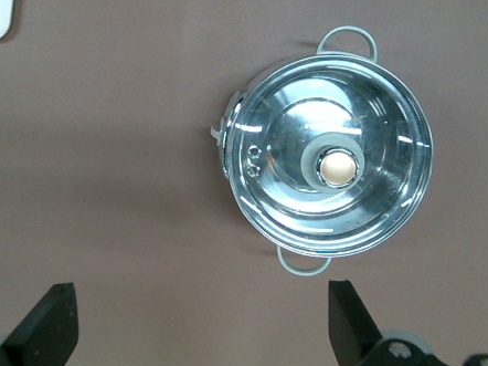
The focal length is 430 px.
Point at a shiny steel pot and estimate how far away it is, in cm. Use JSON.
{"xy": [327, 156], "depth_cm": 45.1}
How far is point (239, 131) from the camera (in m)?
0.512
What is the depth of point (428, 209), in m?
0.638
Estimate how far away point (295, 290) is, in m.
0.659
